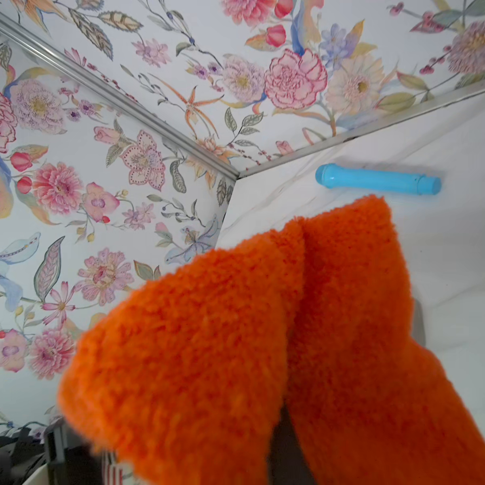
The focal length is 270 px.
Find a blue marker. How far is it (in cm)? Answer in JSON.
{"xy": [334, 176], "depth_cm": 54.0}
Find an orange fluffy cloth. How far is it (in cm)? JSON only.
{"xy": [218, 312], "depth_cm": 6.3}
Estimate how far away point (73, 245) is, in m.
0.76
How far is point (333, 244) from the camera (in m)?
0.09
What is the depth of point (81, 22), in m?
0.61
